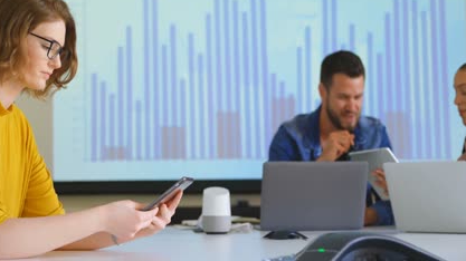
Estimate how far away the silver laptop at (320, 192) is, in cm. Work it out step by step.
Edges: (260, 196), (366, 196)
Real size: about 37.5 cm
Size in the image = 366 - 260 = 106 px
Focal length: about 810 px
Distance = focal length * real size / size in the image = 810 * 37.5 / 106 = 286.6 cm
